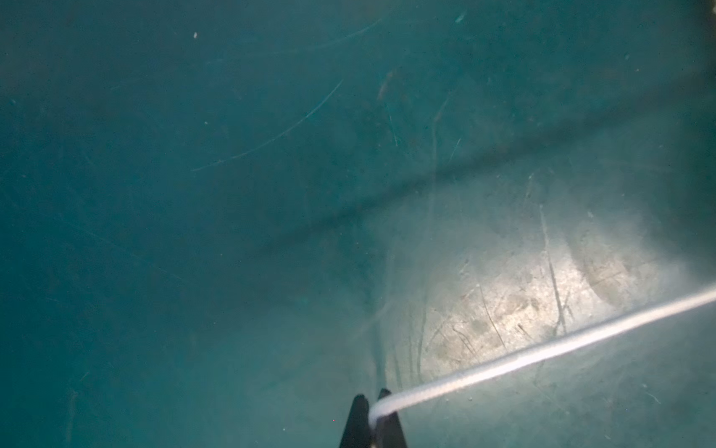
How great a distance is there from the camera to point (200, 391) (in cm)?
16.8

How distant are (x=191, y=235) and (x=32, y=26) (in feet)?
0.389

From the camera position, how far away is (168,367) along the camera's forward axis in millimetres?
167

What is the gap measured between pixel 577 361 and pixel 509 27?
16.4cm

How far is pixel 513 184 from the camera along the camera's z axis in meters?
0.139

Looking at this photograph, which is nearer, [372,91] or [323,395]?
[372,91]

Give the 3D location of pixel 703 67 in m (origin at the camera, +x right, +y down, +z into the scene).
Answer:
(0.158, -0.067, 0.126)

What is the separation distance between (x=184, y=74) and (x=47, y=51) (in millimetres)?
69

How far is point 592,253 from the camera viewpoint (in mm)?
140

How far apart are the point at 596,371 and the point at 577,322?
0.099 ft

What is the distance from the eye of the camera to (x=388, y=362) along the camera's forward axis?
15.7 centimetres

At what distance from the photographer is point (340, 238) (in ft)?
0.492

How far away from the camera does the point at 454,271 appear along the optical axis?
147mm

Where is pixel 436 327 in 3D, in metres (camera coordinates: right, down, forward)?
(0.043, 0.053, 0.151)

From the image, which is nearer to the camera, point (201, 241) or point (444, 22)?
point (444, 22)

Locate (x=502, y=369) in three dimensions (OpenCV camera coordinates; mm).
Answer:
(81, 76, 151)

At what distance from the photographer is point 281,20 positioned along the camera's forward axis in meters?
0.140

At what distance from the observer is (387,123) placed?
0.463 feet

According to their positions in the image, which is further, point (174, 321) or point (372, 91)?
point (174, 321)

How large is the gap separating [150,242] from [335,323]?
0.358ft

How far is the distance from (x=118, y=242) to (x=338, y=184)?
12.5cm
